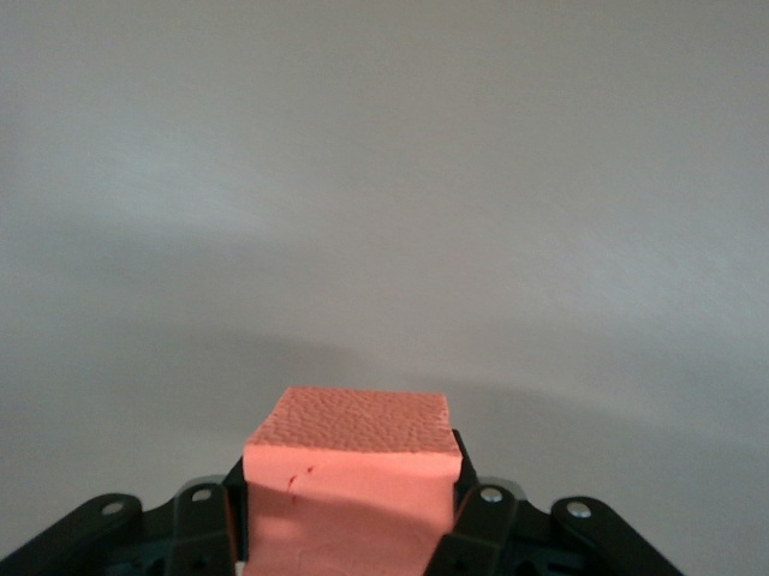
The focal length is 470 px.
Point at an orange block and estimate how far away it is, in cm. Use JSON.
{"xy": [351, 468], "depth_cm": 12.4}
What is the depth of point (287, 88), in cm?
27.4
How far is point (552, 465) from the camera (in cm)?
27.5
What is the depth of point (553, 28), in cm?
26.0
